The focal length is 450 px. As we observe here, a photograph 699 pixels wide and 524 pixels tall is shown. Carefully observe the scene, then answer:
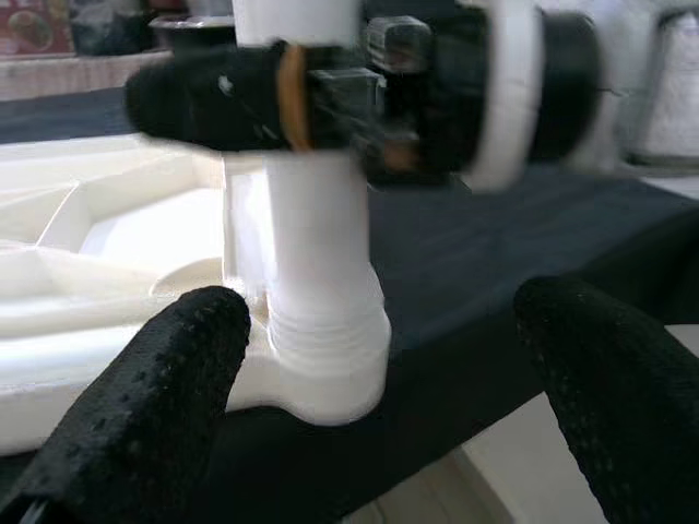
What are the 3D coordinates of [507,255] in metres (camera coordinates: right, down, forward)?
(0.104, -0.004, 0.303)

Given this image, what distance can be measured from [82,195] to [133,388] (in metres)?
0.323

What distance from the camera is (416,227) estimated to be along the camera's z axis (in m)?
0.337

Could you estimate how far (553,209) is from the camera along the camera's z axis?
1.187 ft

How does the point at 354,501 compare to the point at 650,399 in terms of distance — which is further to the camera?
the point at 354,501

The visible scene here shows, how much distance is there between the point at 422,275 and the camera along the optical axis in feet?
0.933

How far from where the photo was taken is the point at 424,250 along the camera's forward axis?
30.9 centimetres

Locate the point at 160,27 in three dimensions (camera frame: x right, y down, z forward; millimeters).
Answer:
(-394, -476, 902)

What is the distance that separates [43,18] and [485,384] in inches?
48.85

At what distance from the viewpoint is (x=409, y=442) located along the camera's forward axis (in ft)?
0.844

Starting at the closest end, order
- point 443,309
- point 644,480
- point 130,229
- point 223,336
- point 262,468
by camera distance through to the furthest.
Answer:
1. point 644,480
2. point 223,336
3. point 262,468
4. point 443,309
5. point 130,229

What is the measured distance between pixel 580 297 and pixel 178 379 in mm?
72

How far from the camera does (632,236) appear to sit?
323mm

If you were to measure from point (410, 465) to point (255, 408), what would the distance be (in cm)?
11.2

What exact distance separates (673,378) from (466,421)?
0.233 m

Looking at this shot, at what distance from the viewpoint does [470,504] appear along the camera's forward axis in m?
0.841

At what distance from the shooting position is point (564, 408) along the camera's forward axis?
0.080 meters

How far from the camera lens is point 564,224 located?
34.0cm

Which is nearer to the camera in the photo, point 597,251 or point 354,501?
point 354,501

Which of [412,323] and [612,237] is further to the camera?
[612,237]

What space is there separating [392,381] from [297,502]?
0.080 meters

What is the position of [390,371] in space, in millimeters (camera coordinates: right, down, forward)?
(19, 57, 230)

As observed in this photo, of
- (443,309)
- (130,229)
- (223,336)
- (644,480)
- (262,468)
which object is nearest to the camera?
(644,480)
